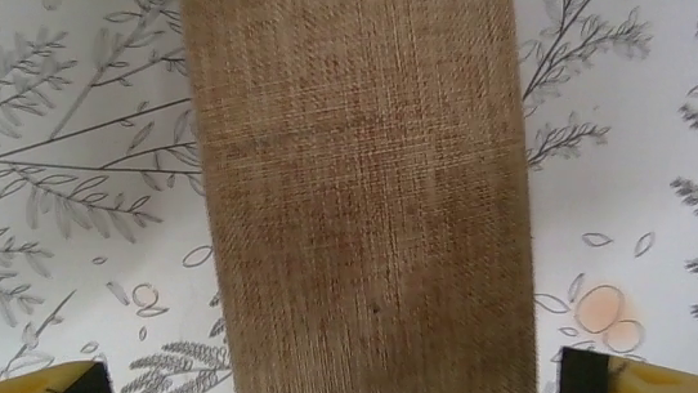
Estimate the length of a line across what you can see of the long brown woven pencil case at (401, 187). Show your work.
True span: about 5.6 cm
Edges: (208, 204), (527, 177)
Apparent span = sqrt((527 - 208)^2 + (204 - 177)^2) = 320 px
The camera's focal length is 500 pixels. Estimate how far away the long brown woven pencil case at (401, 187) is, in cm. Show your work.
Distance = focal length * true span / apparent span = 500 * 5.6 / 320 = 8.8 cm
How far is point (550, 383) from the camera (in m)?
0.128
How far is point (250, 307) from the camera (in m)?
0.088
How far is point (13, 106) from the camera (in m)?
0.117
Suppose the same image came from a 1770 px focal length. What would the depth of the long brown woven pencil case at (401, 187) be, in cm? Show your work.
Distance = focal length * true span / apparent span = 1770 * 5.6 / 320 = 31.0 cm
